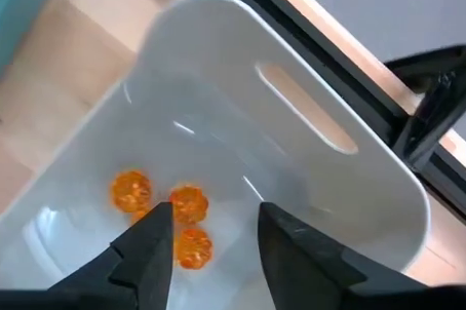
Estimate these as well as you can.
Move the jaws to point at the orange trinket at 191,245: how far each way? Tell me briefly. 1.0 cm left and 5.5 cm down.
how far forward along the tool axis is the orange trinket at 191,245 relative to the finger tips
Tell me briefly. Around 6.8 cm forward.
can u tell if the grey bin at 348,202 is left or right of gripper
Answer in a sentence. For the grey bin at 348,202, it's right.
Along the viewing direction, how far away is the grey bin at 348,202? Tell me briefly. 16.6 cm.
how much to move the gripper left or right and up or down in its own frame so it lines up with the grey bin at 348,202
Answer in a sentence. Move the gripper 6.9 cm right and 2.1 cm down.
